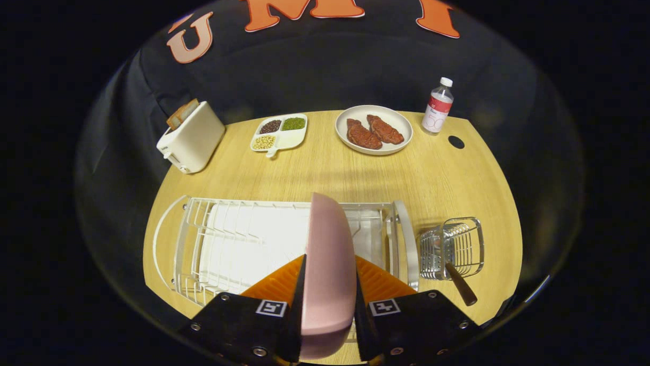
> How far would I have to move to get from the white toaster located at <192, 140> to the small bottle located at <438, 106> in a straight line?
approx 59.6 cm
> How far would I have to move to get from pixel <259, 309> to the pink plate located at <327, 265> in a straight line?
approx 5.2 cm
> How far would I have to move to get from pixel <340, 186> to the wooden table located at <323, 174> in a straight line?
approx 4.6 cm
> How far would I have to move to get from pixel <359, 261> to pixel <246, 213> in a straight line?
approx 25.0 cm
